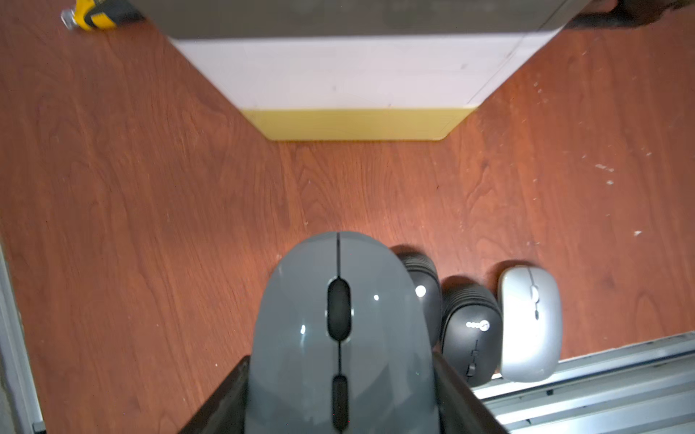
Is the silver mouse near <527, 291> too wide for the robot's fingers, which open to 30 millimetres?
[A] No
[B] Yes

B

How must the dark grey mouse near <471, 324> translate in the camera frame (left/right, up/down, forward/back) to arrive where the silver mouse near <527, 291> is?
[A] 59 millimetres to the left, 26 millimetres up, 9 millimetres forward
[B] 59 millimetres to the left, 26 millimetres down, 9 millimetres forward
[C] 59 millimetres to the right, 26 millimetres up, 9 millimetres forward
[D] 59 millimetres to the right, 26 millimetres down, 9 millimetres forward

C

